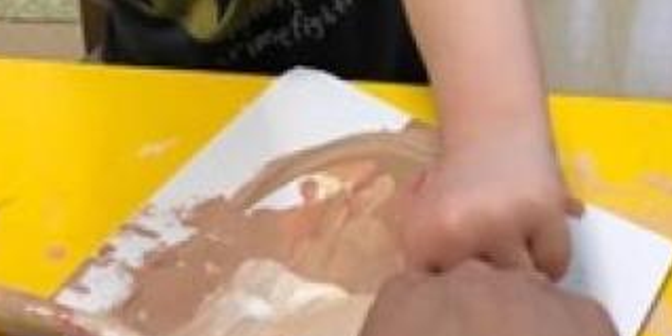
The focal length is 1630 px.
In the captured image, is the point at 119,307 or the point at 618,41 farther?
the point at 618,41

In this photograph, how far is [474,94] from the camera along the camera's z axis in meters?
0.70

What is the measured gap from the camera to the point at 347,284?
655 millimetres

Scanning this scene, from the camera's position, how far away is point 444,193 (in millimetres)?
665

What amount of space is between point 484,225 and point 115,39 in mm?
399

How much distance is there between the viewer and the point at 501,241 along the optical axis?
2.14ft

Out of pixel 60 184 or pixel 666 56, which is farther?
pixel 666 56

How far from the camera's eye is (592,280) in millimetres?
656

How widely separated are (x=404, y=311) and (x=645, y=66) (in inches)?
49.2

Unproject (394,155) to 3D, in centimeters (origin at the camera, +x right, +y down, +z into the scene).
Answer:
(3, -1, 71)

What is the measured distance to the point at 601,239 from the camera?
675 mm

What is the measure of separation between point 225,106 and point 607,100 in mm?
175

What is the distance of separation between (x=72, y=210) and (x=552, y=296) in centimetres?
21

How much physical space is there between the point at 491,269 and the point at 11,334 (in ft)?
0.61

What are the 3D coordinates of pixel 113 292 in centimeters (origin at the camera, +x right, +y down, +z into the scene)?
(-9, 5, 64)

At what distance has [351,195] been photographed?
0.69 metres

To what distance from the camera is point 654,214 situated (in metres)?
0.69

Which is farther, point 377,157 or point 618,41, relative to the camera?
point 618,41

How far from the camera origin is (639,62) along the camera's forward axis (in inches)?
69.8

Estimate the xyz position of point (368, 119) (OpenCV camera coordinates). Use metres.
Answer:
(0.01, -0.02, 0.72)

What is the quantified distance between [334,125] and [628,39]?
1136 millimetres
